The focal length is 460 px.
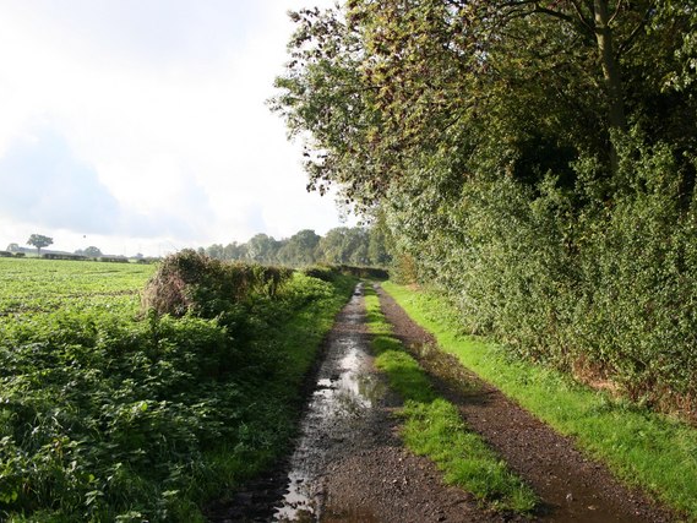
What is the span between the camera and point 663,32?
36.9 feet

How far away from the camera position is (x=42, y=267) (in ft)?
199

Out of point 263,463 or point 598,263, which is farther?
point 598,263

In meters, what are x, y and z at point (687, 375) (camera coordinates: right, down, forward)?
(5.27, 1.77, 6.98)

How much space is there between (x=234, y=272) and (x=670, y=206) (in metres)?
15.0

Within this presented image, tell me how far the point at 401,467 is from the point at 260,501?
222 cm

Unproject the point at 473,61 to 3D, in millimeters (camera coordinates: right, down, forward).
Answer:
(2773, -4420, 10139)

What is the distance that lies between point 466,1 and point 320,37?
516cm

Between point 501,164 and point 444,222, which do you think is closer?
point 501,164

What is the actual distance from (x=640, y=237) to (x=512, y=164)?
621 centimetres

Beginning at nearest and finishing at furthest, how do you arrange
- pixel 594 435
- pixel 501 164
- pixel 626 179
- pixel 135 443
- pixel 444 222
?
pixel 135 443 → pixel 594 435 → pixel 626 179 → pixel 501 164 → pixel 444 222

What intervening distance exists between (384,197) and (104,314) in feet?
41.0

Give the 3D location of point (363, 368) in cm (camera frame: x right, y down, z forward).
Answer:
(46, 325, 1412)

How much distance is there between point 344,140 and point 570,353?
11.9 metres

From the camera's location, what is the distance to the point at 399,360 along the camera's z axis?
1438cm

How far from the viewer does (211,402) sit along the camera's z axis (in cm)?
845

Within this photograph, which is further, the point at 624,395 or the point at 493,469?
the point at 624,395

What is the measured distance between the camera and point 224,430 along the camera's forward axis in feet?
26.3

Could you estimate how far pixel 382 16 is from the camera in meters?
9.51

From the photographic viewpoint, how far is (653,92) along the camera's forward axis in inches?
490

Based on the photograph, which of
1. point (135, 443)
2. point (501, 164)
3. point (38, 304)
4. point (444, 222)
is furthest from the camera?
point (38, 304)

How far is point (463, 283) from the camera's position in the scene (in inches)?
618

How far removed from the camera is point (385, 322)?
2270 centimetres
